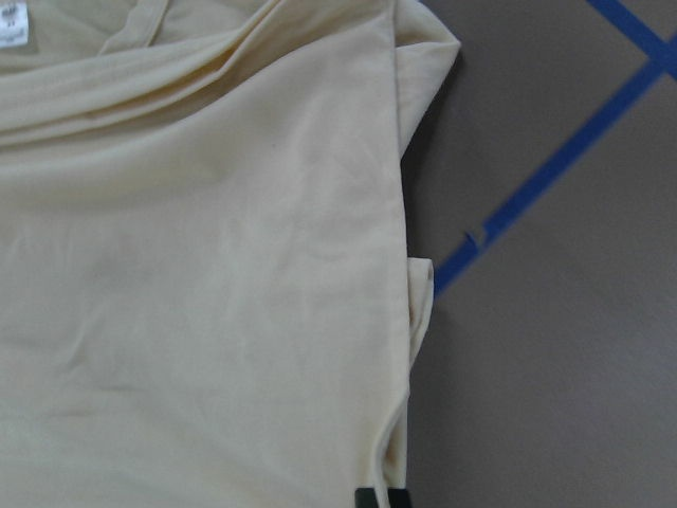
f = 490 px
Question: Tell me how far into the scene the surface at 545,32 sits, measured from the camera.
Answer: 24.2 centimetres

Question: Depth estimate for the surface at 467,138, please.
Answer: 24.6 centimetres

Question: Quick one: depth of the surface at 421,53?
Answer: 24.4 centimetres

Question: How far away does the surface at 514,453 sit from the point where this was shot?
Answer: 24.7 centimetres

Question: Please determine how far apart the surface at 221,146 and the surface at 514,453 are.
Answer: 21.7 centimetres

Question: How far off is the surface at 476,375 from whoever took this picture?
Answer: 24.8 centimetres

